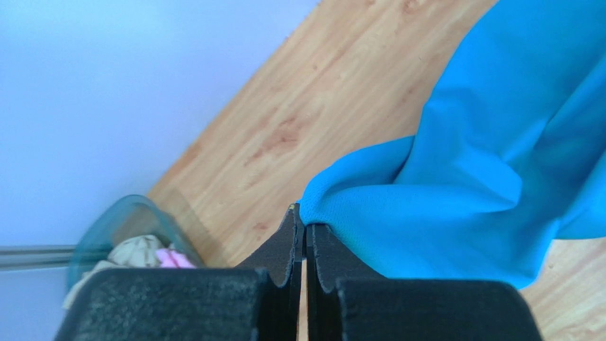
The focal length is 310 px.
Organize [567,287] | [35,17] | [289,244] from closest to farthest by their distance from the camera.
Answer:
[289,244], [35,17], [567,287]

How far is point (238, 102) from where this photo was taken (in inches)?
23.92

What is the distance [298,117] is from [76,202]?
16.78 inches

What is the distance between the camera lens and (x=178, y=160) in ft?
2.081

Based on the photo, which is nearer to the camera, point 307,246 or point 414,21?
point 307,246

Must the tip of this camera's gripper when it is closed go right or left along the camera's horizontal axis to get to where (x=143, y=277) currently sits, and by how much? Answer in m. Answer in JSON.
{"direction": "left", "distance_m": 0.017}

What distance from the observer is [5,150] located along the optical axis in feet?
1.360

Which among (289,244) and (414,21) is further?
(414,21)

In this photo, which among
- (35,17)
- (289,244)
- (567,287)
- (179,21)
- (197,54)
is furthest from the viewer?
(197,54)

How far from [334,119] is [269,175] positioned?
0.495ft

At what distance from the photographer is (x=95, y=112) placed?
0.457 m

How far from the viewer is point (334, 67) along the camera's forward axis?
54.6cm

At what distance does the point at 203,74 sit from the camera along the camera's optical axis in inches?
20.96

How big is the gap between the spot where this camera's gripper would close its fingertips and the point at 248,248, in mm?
417

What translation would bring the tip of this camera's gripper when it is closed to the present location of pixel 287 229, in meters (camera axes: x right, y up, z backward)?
(-0.006, 0.000, 0.043)

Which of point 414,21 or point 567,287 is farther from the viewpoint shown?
point 414,21

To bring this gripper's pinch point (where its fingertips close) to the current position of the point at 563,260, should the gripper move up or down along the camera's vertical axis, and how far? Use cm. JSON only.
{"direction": "down", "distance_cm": 8.8}

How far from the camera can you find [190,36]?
0.469 metres

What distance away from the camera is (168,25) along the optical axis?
17.19 inches

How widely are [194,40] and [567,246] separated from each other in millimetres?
590

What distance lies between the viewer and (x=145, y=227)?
0.617m

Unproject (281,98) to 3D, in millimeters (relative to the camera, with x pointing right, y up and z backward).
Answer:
(-47, 140, -574)

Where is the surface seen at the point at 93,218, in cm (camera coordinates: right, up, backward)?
(-42.1, -8.9, -60.0)

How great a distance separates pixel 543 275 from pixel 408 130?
0.259 m

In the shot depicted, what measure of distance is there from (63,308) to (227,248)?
12.22 inches

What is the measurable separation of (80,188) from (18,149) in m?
0.123

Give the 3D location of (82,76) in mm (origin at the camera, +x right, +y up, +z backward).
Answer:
(-303, 132, -410)
